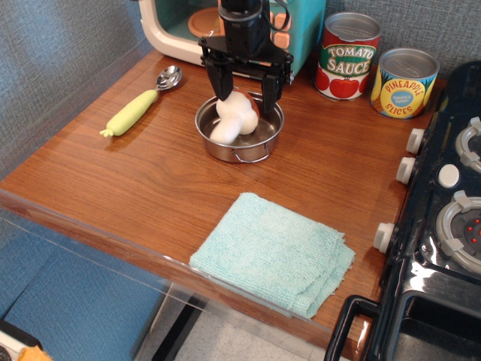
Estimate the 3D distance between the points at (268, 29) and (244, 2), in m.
0.07
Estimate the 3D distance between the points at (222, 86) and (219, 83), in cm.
0.7
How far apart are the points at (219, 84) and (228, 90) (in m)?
0.03
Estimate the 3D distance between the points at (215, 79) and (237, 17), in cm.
8.7
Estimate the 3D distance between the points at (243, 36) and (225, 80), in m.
0.08
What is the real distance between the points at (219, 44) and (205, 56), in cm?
2.4
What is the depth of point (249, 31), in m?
0.42
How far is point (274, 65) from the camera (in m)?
0.45
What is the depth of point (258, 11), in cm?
41.2
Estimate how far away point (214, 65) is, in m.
0.47
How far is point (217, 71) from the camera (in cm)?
47.3
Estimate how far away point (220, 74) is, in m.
0.48
